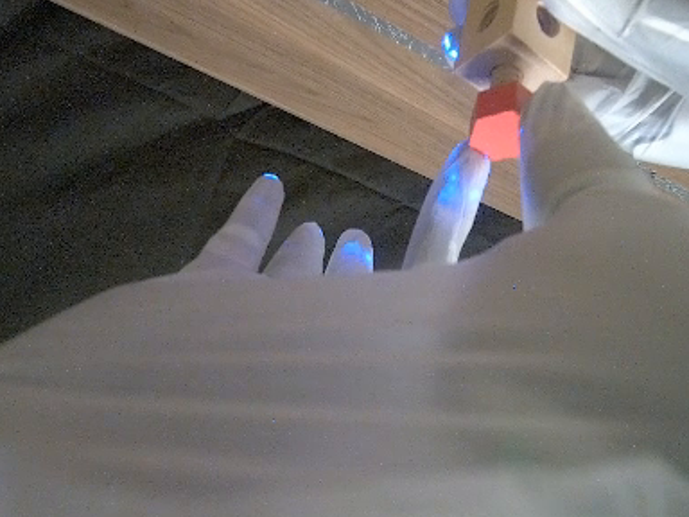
1. Tell me the distance from the viewpoint to point (x=153, y=192). Measure in inches. Digits only.
21.9
2. Measure how far point (x=336, y=166) and point (x=307, y=146) are from each other. Measure in inches. Digits only.
2.0
3. Let me know whether point (x=307, y=146) is farther from the camera than 48 in. Write 1 for yes and 0 for no.
0
4. Depth order question: does point (x=214, y=146) come after point (x=411, y=94) going away from the camera? Write 1 for yes and 0 for no.
1
